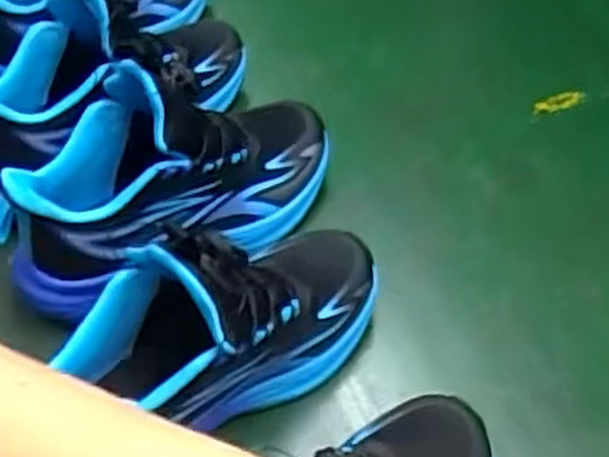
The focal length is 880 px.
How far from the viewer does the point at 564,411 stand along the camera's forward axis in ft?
1.733

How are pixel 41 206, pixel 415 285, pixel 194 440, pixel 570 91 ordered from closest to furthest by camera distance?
pixel 194 440, pixel 41 206, pixel 415 285, pixel 570 91

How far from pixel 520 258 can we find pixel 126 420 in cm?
41.6

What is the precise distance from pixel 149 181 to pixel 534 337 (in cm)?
26.2

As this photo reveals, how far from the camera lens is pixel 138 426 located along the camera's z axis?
0.820 ft

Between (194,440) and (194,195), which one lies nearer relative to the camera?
(194,440)

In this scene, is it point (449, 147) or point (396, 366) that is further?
point (449, 147)

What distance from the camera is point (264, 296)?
1.593ft

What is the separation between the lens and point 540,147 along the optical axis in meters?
0.698

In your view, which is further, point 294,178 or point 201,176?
point 294,178

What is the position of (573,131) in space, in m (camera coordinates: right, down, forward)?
(0.221, -0.080, 0.712)

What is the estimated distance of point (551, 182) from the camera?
2.197ft

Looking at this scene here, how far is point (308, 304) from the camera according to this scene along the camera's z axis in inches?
20.25

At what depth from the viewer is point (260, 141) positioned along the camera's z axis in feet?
1.947

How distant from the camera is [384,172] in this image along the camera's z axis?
664 mm

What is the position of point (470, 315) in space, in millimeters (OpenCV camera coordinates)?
(109, 56, 578)

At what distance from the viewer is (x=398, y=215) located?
634 millimetres

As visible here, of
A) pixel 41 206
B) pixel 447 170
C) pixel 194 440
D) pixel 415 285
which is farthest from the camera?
pixel 447 170

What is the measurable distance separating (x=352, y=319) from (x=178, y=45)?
0.901ft

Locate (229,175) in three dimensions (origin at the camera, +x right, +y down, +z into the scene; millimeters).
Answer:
(-49, -35, 573)

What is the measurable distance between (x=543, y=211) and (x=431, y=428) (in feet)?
0.749

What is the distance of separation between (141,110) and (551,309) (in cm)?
29.9
